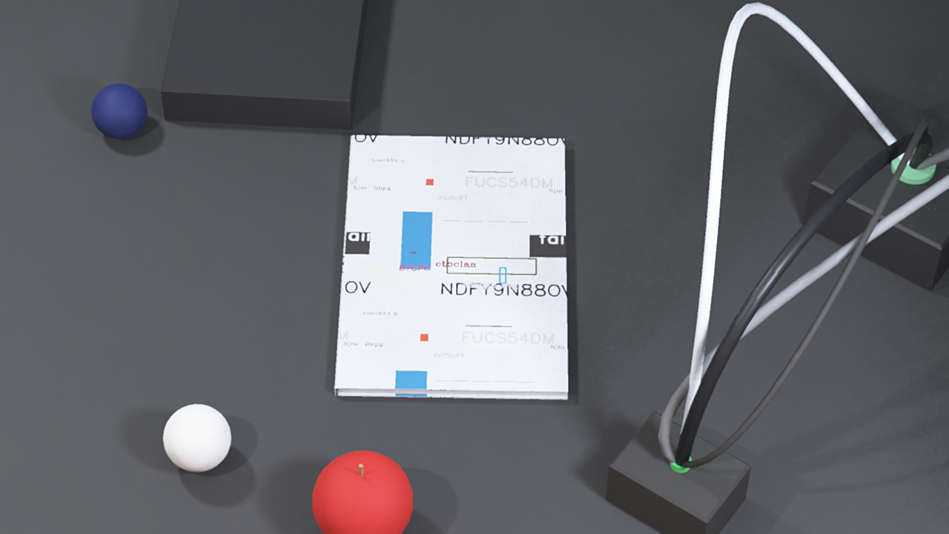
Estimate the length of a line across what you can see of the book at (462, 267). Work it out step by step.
Real size ≈ 15.2 cm
Opposite edges: (342, 265), (565, 269)
Size in the image = √((565 - 342)² + (269 - 265)²) = 223 px
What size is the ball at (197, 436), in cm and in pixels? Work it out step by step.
Real size ≈ 4.2 cm
Opposite edges: (197, 404), (197, 471)
Size in the image = 471 - 404 = 67 px
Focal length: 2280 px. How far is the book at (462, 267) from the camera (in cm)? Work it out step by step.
Depth = focal length · real size / size in the image = 2280 · 15.2 / 223 = 155.4 cm
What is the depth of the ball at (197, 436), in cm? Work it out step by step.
Depth = focal length · real size / size in the image = 2280 · 4.2 / 67 = 142.9 cm
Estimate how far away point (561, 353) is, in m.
1.513
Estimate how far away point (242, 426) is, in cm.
148.5
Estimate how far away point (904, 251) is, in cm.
154.7
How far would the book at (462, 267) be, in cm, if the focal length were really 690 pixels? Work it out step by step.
Depth = focal length · real size / size in the image = 690 · 15.2 / 223 = 47.0 cm
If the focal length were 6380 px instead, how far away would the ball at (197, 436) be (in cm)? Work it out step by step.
Depth = focal length · real size / size in the image = 6380 · 4.2 / 67 = 399.9 cm
